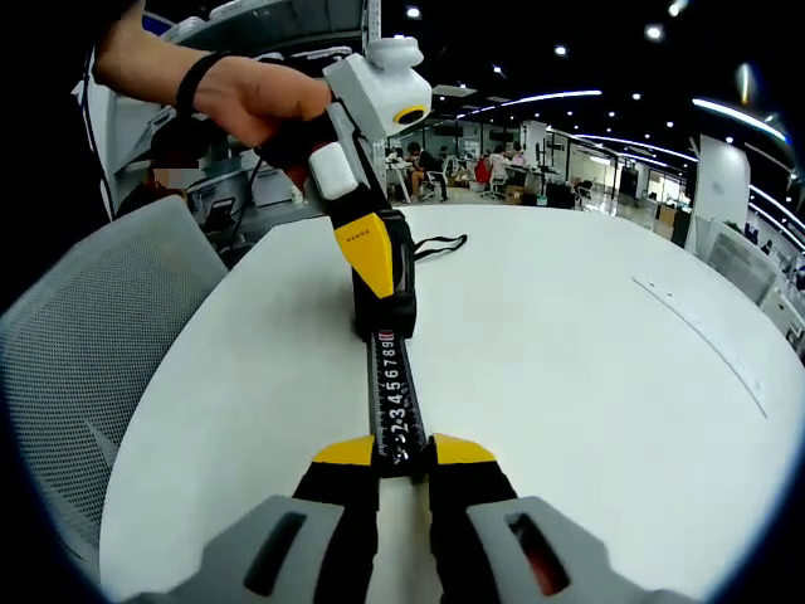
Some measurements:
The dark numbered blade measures 24 mm across.
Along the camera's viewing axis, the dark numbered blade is 116 mm out.
